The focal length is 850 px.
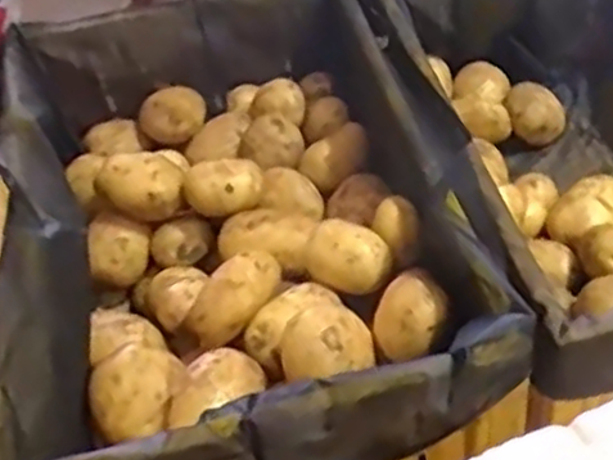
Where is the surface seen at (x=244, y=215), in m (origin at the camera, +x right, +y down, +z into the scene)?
(-0.059, -0.015, 0.853)

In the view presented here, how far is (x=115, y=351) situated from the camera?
743 millimetres

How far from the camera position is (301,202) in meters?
0.87

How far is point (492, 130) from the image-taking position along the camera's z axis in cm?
100.2

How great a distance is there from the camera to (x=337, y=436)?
596 millimetres

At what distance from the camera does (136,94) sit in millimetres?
1027

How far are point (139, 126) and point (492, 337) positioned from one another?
0.50 meters

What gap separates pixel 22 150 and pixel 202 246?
189 millimetres

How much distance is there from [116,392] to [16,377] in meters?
0.09

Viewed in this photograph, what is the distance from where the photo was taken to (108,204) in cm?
87.4

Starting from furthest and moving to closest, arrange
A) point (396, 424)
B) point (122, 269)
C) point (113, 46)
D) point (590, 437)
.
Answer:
1. point (113, 46)
2. point (122, 269)
3. point (396, 424)
4. point (590, 437)

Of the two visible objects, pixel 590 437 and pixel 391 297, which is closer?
pixel 590 437

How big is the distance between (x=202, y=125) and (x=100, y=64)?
0.444 ft

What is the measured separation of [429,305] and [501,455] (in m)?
0.21

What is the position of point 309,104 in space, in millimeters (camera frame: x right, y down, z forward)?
(4, -149, 1004)

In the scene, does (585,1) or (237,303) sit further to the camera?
(585,1)

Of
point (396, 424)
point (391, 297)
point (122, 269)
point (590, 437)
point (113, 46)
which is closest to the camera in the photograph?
point (590, 437)

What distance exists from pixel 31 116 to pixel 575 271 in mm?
553

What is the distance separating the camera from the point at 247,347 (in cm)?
74.7

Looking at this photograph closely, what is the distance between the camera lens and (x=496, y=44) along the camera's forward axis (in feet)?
3.48

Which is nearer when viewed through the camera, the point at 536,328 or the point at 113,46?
the point at 536,328

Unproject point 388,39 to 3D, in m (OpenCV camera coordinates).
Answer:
(0.088, -0.204, 0.891)

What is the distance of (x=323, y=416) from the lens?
0.60 m
